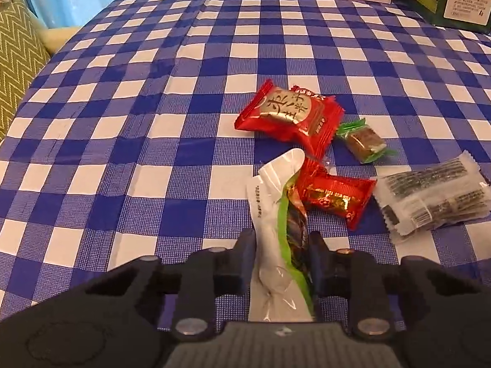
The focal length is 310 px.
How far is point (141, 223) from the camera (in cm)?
17.5
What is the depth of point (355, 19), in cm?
38.0
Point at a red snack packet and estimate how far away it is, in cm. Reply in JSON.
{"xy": [287, 115], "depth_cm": 20.7}
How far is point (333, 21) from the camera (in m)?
0.369
